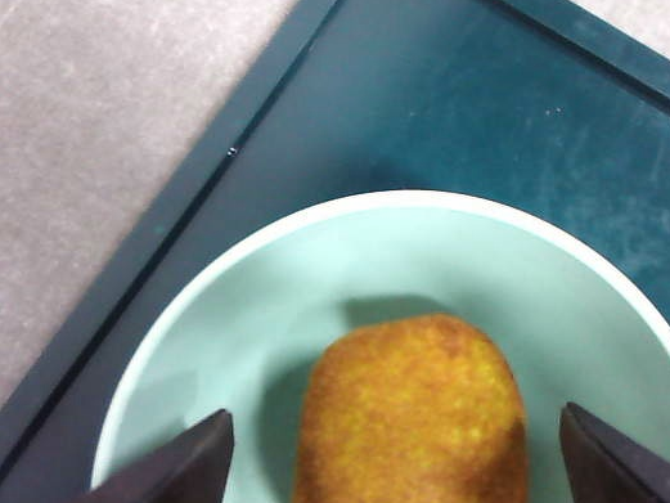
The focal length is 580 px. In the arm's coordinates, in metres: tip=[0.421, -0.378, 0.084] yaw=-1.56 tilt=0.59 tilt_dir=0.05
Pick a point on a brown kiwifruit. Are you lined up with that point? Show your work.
Brown kiwifruit: pixel (410, 454)
Where the gripper would land: (404, 422)
Gap right in the picture ≈ 0.001 m
Gap up in the picture ≈ -0.007 m
Picture right, in the arm's axes = (cos(yaw), sin(yaw)) = (cos(-1.56), sin(-1.56)) = (0.011, -1.000)
Picture up, in the arm's axes = (-sin(yaw), cos(yaw)) = (1.000, 0.011)
Move = gap right × picture right + gap up × picture up = 0.001 × (0.011, -1.000) + (-0.007) × (1.000, 0.011) = (-0.007, -0.001) m
Target = tip + move = (0.421, -0.378) + (-0.007, -0.001) = (0.414, -0.379) m
Distance to move = √((-0.007)² + (-0.001)²) = 0.007 m
Lined up (within 0.02 m)? 0.007 < 0.02, so yes
